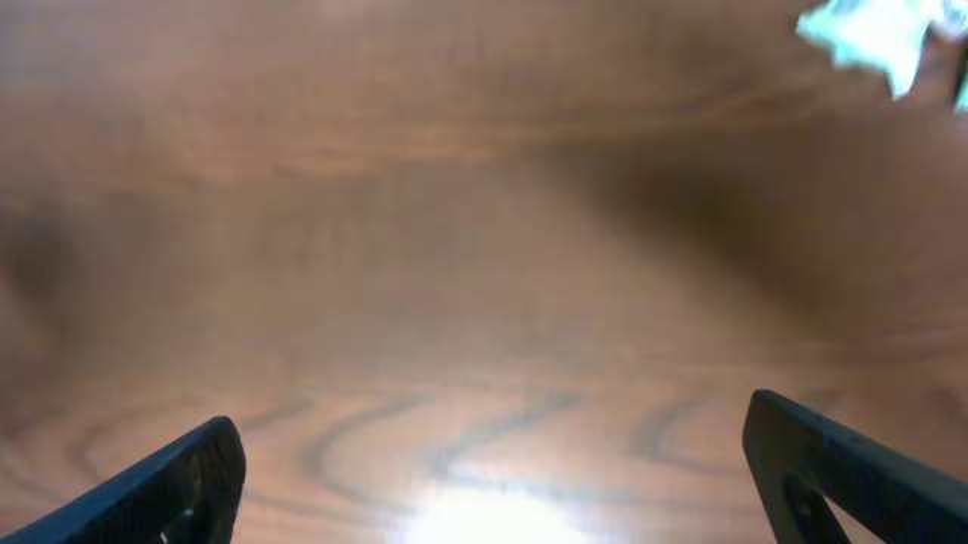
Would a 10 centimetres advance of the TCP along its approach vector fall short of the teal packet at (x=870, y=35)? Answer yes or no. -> yes
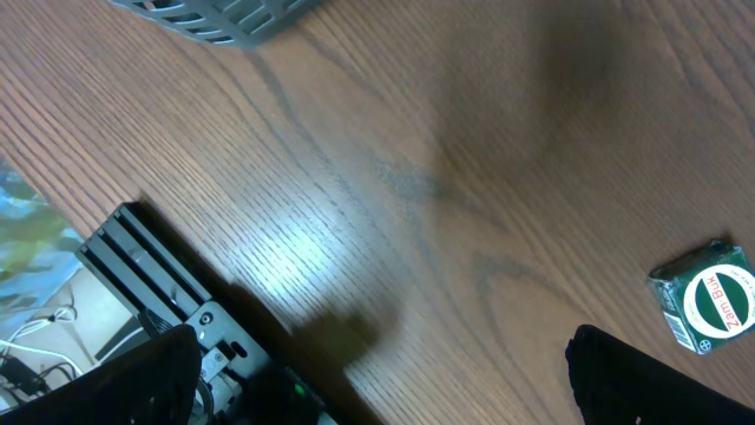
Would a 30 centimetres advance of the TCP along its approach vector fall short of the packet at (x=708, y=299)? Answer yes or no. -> no
